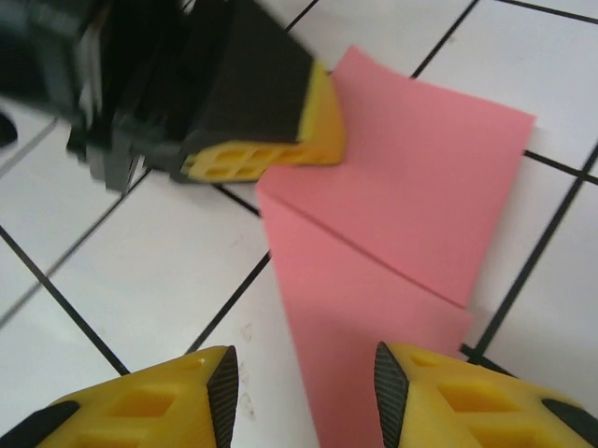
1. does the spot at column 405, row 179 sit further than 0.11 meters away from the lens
yes
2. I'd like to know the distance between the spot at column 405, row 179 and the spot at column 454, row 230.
0.033 meters
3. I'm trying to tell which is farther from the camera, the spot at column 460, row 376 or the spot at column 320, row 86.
the spot at column 320, row 86
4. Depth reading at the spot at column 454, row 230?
0.166 meters
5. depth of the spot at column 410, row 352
0.082 meters
